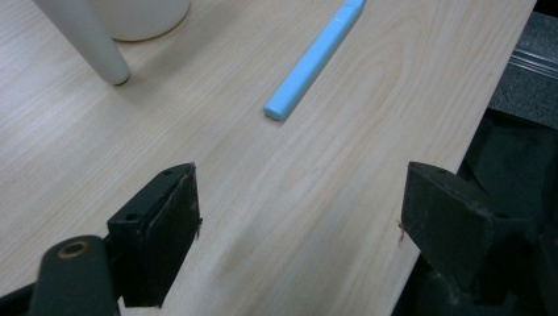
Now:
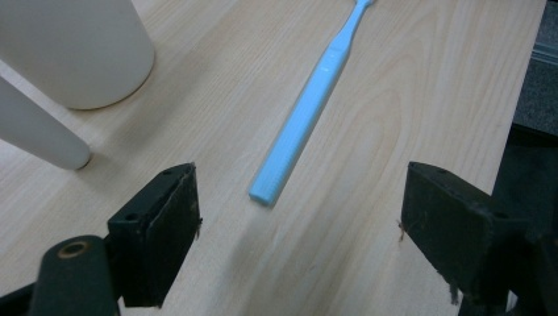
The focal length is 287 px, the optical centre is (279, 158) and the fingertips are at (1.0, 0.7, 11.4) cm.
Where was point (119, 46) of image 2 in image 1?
out of view
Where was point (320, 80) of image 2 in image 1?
[334, 28]
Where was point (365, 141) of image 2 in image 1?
[369, 79]
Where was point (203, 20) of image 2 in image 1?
out of view
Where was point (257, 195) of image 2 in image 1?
[271, 109]
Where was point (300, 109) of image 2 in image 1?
[314, 49]
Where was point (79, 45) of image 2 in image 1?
out of view
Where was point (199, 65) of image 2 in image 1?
[227, 14]
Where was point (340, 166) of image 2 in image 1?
[345, 96]
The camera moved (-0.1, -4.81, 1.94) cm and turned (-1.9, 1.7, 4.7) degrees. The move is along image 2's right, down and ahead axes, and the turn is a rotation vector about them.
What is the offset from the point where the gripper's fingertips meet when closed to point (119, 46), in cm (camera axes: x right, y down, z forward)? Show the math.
Match in image 1: out of view, so can't triangulate
Estimated depth ≈ 14.9 cm
Right of the camera = (x − centre x) × depth / focal length = (119 − 279) × 14.9 / 287 = -8.3 cm
Down from the camera = (y − centre y) × depth / focal length = (46 − 158) × 14.9 / 287 = -5.8 cm
Offset = (right, down, depth) − fingertips = (-8.3, -5.8, 14.9) − (1.0, 0.7, 11.4) = (-9.3, -6.5, 3.5) cm
Between the fingers? no
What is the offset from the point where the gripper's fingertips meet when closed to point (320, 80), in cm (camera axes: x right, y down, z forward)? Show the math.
Match in image 1: (334, 28)
Lens distortion: small
With the camera's turn undone = (334, 28) rotated by (1.9, -1.7, -4.7) degrees = (315, 13)
Shift in y = 13 − 80 = -67 px
Pixels from centre = 13 − 158 = -145 px
Depth = (focal length × move down − pixels from centre × move ahead) / shift = (287 × (-4.81) − (-145) × 1.94) / (-67) = (-1380.47 − (-281.3)) / (-67) = -1099.17 / (-67) = 16.4 cm
Right of the camera = (x − centre x) × depth / focal length = (320 − 279) × 16.4 / 287 = 2.3 cm
Down from the camera = (y − centre y) × depth / focal length = (80 − 158) × 16.4 / 287 = -4.5 cm
Offset = (right, down, depth) − fingertips = (2.3, -4.5, 16.4) − (1.0, 0.7, 11.4) = (1.3, -5.2, 5.0) cm
Between the fingers? no
